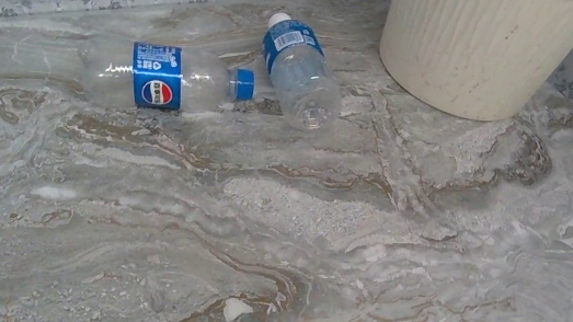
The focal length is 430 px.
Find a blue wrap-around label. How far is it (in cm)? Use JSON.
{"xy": [157, 62], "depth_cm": 39.0}
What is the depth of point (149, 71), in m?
0.39
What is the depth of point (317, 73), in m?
0.42
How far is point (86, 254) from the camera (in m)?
0.32
